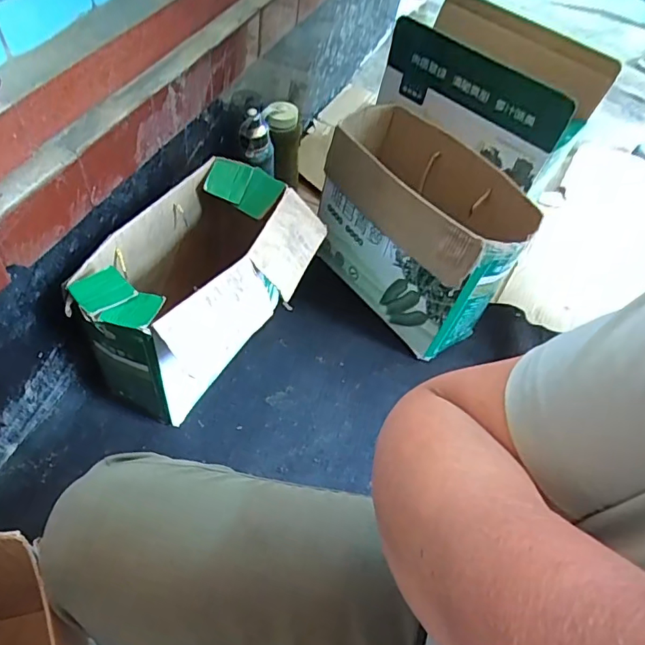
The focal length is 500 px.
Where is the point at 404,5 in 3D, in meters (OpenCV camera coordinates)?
(0.226, -0.935, 1.749)

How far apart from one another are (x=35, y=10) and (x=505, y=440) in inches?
24.61

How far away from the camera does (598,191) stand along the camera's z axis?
4.302ft

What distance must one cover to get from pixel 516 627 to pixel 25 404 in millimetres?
760

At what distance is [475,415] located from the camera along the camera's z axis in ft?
0.84

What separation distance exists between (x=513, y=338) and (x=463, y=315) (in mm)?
199

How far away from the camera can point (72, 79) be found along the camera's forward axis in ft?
1.86

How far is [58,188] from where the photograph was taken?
21.96 inches

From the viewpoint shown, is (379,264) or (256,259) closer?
(256,259)

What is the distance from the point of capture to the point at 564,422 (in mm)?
221

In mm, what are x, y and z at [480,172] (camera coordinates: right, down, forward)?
(266, -250, 984)

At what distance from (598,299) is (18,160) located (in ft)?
4.26

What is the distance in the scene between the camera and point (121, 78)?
650mm

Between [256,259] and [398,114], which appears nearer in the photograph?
[256,259]

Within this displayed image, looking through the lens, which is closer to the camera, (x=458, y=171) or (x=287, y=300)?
(x=287, y=300)

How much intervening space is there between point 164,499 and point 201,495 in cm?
2.7

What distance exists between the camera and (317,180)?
129.8cm

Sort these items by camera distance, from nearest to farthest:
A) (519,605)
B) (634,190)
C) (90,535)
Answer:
1. (519,605)
2. (90,535)
3. (634,190)

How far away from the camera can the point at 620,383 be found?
0.688 feet

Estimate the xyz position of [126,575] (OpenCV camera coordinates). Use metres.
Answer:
(-0.126, 0.163, 0.290)

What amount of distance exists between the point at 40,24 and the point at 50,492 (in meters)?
0.60

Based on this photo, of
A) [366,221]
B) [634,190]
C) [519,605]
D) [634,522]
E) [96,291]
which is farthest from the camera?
[634,190]

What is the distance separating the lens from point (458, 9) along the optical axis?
39.73 inches
